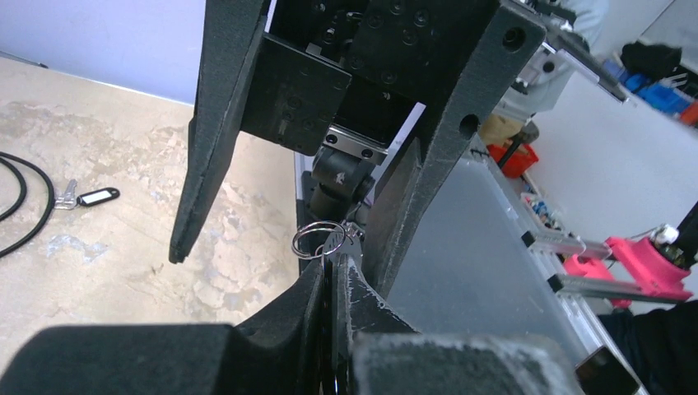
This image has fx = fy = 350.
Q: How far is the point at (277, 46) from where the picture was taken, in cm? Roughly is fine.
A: 14
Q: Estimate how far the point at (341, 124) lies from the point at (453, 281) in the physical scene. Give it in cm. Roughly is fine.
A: 49
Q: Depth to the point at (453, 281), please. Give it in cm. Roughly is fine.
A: 60
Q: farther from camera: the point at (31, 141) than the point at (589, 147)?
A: No.
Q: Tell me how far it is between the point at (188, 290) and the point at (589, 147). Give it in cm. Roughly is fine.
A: 299
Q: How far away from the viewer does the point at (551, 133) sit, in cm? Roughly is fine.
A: 294
